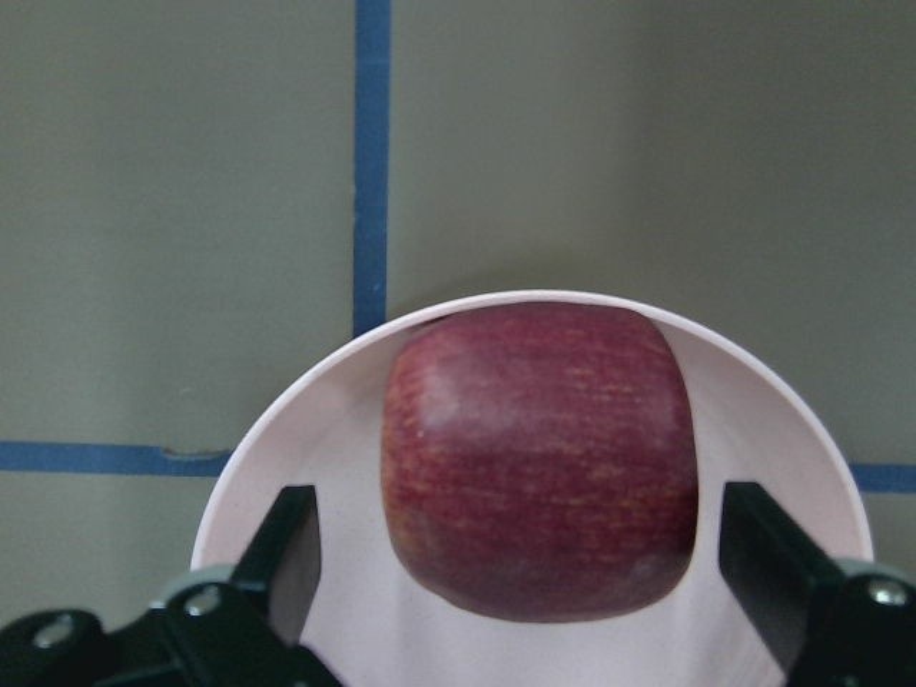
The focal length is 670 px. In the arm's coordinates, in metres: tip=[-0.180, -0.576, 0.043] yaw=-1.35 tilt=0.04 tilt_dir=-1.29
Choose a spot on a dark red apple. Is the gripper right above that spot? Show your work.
Dark red apple: pixel (538, 458)
Where the gripper would land: (517, 503)
Error right in the picture ≈ 0.001 m
Error up in the picture ≈ 0.023 m
Picture right, in the arm's axes = (cos(yaw), sin(yaw)) = (cos(-1.35), sin(-1.35)) = (0.219, -0.976)
Picture up, in the arm's axes = (-sin(yaw), cos(yaw)) = (0.976, 0.219)
Move = error right × picture right + error up × picture up = 0.001 × (0.219, -0.976) + 0.023 × (0.976, 0.219) = (0.023, 0.004) m
Goal = tip + move = (-0.180, -0.576) + (0.023, 0.004) = (-0.157, -0.572) m
Distance to move = √(0.023² + 0.004²) = 0.023 m
Lined up (within 0.02 m)? 0.023 ≥ 0.02, so no
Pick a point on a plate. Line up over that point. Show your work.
Plate: pixel (387, 633)
Where the gripper would land: (517, 503)
Error right in the picture ≈ -0.039 m
Error up in the picture ≈ -0.064 m
Picture right, in the arm's axes = (cos(yaw), sin(yaw)) = (cos(-1.35), sin(-1.35)) = (0.219, -0.976)
Picture up, in the arm's axes = (-sin(yaw), cos(yaw)) = (0.976, 0.219)
Move = error right × picture right + error up × picture up = -0.039 × (0.219, -0.976) + (-0.064) × (0.976, 0.219) = (-0.071, 0.024) m
Goal = tip + move = (-0.180, -0.576) + (-0.071, 0.024) = (-0.251, -0.552) m
Distance to move = √((-0.071)² + 0.024²) = 0.075 m
Lined up already (within 0.02 m)? 0.075 ≥ 0.02, so no
